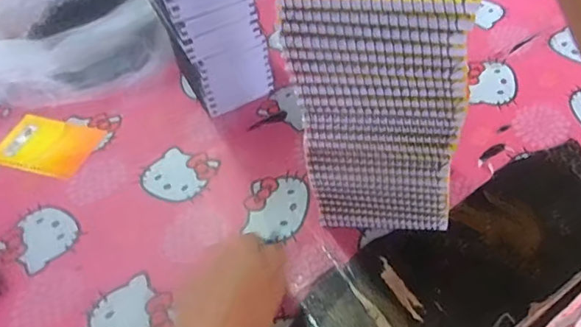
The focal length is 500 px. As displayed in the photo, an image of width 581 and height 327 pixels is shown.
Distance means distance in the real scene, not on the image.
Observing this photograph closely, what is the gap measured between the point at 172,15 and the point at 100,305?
0.994 ft

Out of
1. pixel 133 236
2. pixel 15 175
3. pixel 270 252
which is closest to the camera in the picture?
pixel 270 252

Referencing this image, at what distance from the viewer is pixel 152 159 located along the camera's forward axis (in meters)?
0.636

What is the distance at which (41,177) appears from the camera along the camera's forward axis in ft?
2.130

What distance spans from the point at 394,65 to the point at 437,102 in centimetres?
4.9

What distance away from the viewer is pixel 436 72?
33.3cm

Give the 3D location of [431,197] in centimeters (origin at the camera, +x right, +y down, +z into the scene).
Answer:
(13.2, 3.1, 46.0)

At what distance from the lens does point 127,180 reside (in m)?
0.623

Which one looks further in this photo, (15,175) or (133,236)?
(15,175)

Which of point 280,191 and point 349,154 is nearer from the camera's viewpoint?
point 349,154

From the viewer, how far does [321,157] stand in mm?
448

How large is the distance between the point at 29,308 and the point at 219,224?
7.71 inches

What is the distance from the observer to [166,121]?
0.674 meters

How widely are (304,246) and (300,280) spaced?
0.037 m

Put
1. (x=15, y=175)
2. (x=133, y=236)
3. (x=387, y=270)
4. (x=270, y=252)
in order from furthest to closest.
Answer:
(x=15, y=175) > (x=133, y=236) > (x=387, y=270) > (x=270, y=252)

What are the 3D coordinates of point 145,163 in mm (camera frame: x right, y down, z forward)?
(-172, -3, 634)

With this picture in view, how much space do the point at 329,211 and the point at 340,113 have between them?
15.2 cm

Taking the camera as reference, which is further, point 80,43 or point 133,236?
point 80,43

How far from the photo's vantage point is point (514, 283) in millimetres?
459

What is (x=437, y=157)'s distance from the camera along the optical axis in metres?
0.417

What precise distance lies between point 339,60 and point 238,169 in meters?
0.284

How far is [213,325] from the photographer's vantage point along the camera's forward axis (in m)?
0.370

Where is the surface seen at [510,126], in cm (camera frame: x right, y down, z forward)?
(26.5, -4.4, 57.2)
